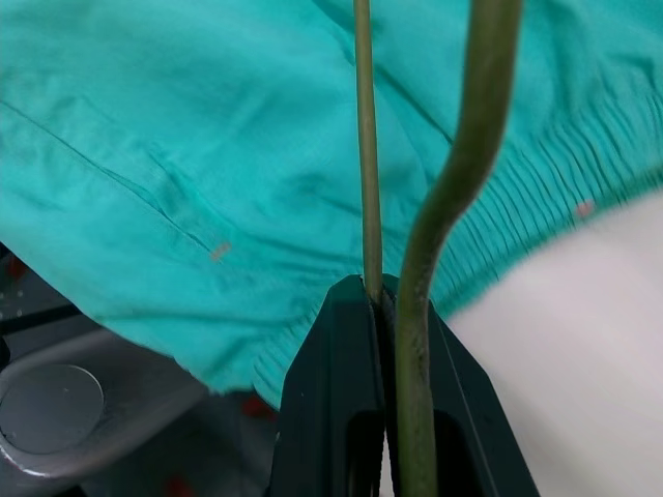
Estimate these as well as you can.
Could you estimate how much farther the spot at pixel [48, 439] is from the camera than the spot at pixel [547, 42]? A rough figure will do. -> 5 inches
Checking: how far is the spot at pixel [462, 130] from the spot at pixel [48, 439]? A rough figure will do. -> 12 inches
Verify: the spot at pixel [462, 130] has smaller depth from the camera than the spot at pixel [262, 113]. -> yes
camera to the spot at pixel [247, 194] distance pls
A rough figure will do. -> 5 inches
